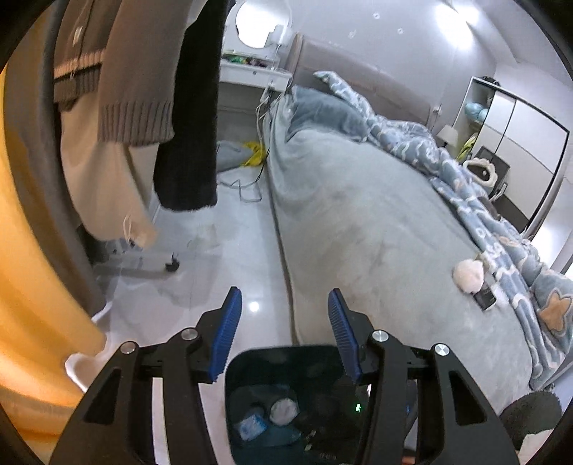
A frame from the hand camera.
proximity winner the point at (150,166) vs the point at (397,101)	the point at (150,166)
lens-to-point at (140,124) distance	0.168 m
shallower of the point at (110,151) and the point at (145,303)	the point at (110,151)
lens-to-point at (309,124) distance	0.918 m
